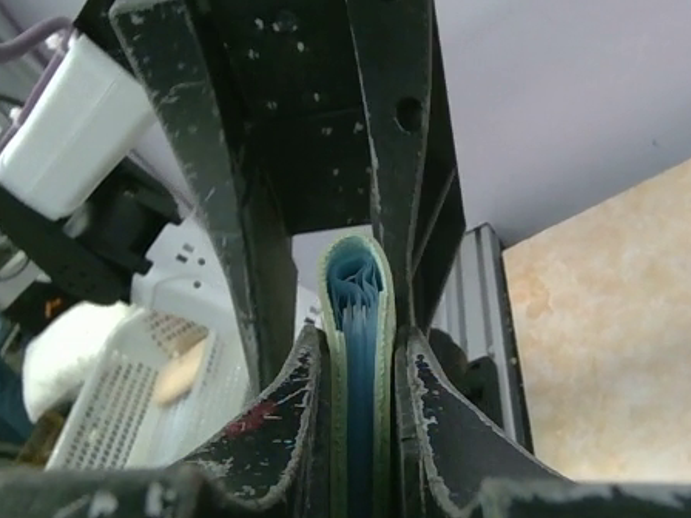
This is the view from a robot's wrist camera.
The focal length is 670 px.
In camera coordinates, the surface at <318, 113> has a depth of 20.3 centimetres.
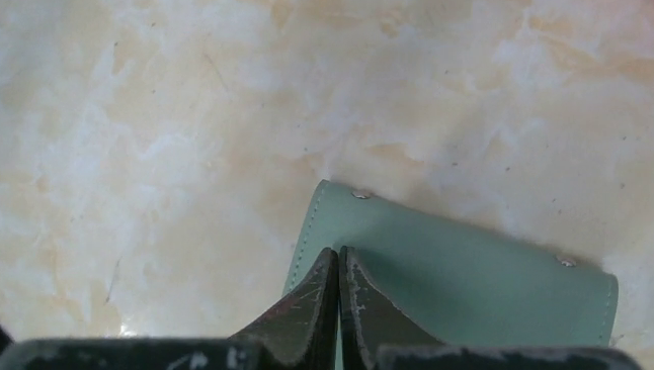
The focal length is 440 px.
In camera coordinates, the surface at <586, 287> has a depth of 13.4 centimetres.
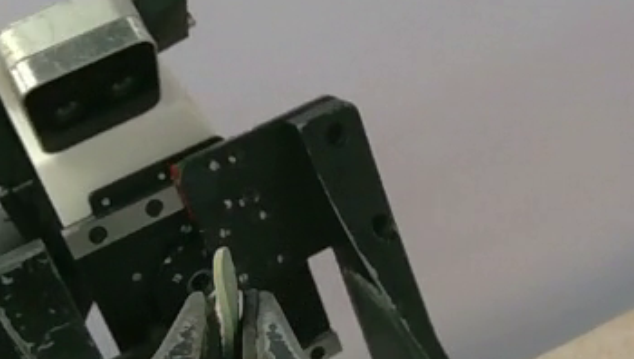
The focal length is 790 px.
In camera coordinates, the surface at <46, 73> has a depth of 20.8 centimetres.
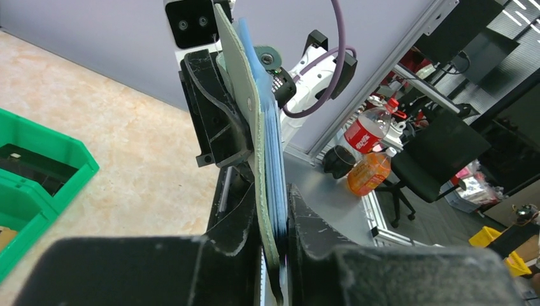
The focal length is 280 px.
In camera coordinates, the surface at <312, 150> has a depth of 100.7 centimetres.
